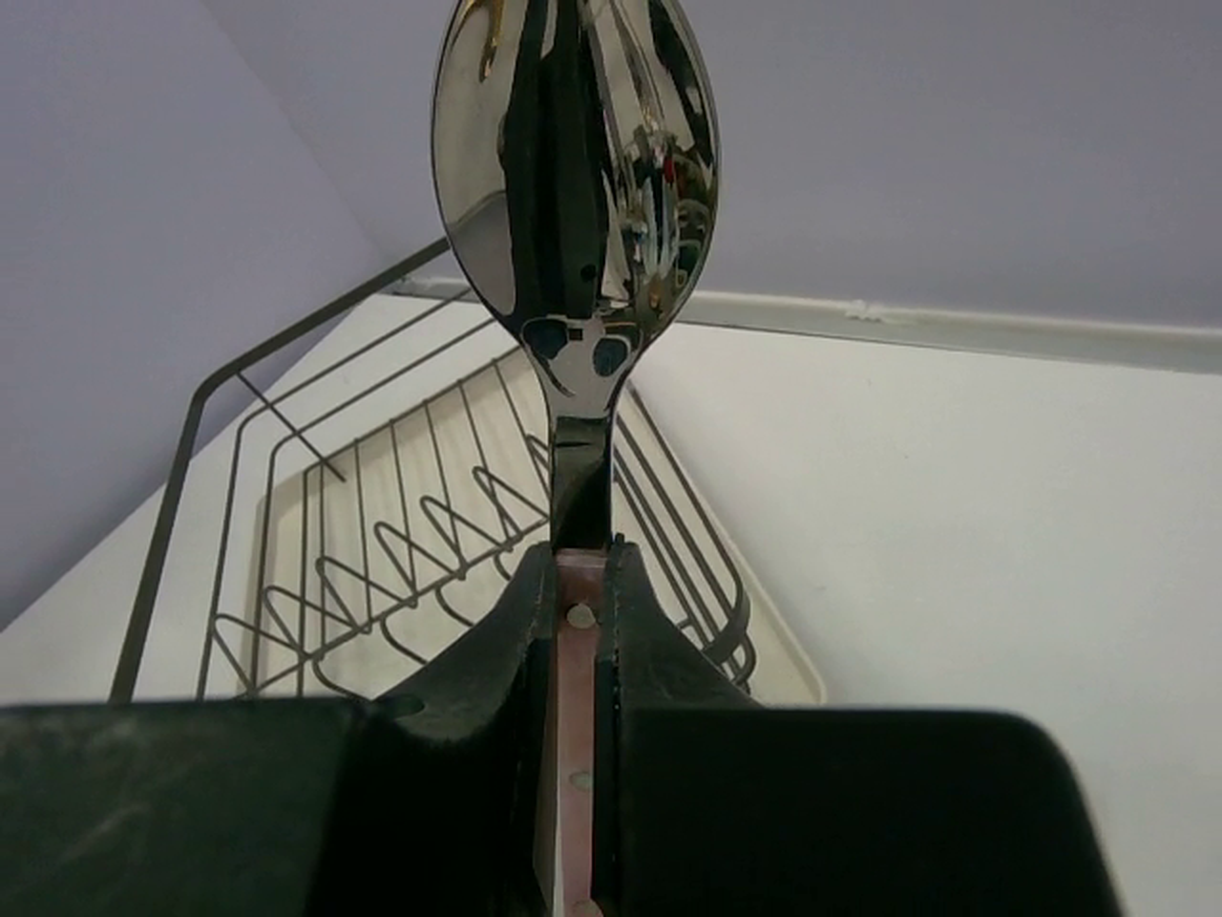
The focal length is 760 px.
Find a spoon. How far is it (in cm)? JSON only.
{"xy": [575, 123], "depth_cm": 10.8}
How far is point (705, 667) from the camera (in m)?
0.087
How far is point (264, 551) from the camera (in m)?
0.538
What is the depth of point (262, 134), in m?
0.803
